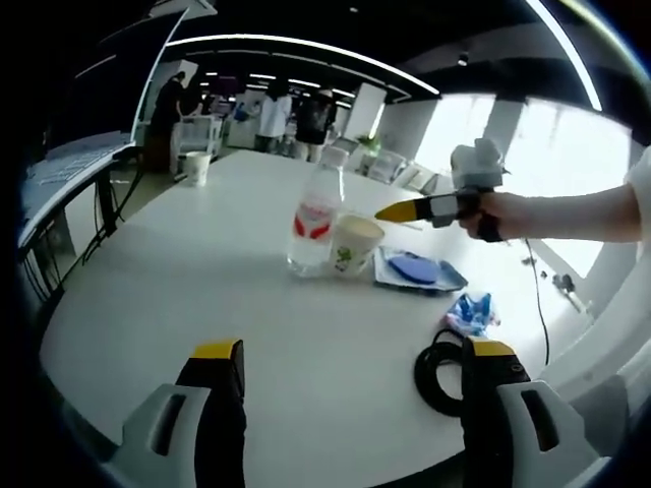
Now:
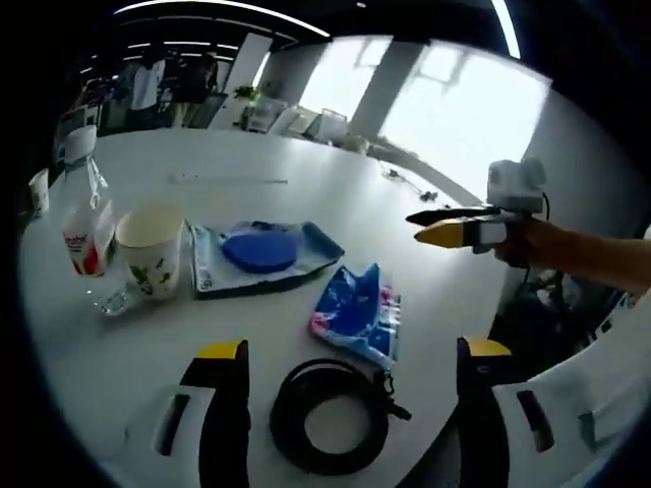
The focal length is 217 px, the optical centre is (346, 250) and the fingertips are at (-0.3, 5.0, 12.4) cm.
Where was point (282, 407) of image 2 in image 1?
[424, 359]
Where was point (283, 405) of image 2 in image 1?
[425, 358]
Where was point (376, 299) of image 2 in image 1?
[487, 314]
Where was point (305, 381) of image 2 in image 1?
[440, 347]
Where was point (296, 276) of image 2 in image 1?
[438, 289]
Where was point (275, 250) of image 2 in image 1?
[423, 271]
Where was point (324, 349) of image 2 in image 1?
[451, 334]
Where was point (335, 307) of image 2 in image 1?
[459, 315]
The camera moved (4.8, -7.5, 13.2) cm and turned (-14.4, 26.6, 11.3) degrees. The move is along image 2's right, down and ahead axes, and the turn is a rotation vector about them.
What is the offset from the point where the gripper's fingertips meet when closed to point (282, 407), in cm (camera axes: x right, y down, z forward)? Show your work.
Same point in image 1: (424, 359)
Lens distortion: too large to triangulate
Depth by eye ≈ 14.1 cm
Right of the camera ≈ -5.4 cm
Down from the camera ≈ 13.1 cm
From the fingertips = (right, down, depth) − fingertips = (-5.4, 13.1, 14.1) − (-0.3, 5.0, 12.4) = (-5.1, 8.1, 1.7) cm
Is that point where the fingertips would close? no
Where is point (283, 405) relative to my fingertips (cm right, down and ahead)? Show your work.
Same point in image 1: (425, 358)
Lens distortion: too large to triangulate
Depth by eye ≈ 14.3 cm
Right of the camera ≈ -5.3 cm
Down from the camera ≈ 13.0 cm
From the fingertips = (right, down, depth) − fingertips = (-5.3, 13.0, 14.3) − (-0.3, 5.0, 12.4) = (-5.0, 8.0, 1.9) cm
Is that point where the fingertips would close? no
